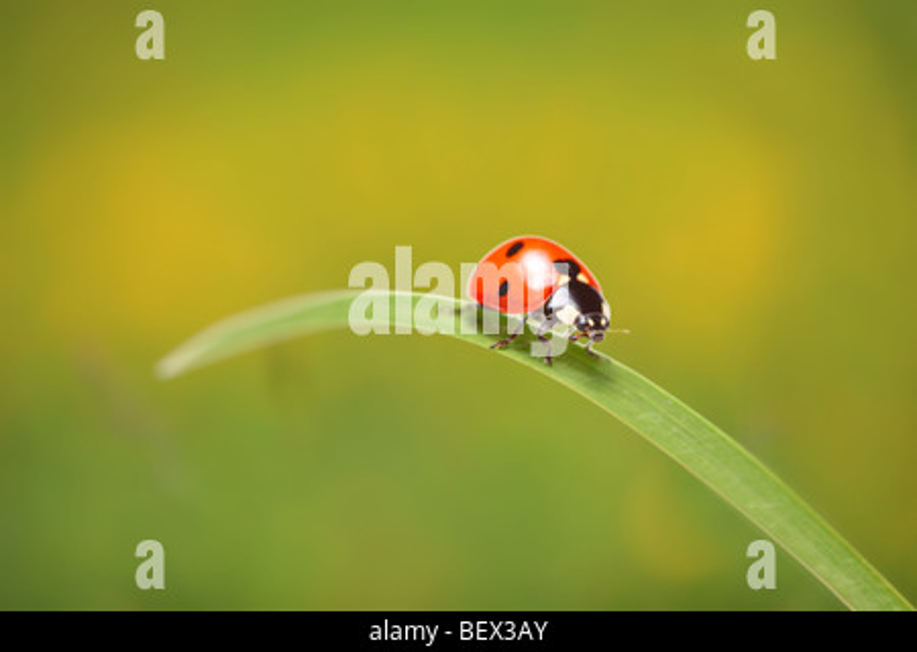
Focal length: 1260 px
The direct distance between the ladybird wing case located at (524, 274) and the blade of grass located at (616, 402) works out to 0.9 cm.
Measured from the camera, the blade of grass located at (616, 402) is 5.5 cm away.
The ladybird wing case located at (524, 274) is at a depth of 6.1 cm.
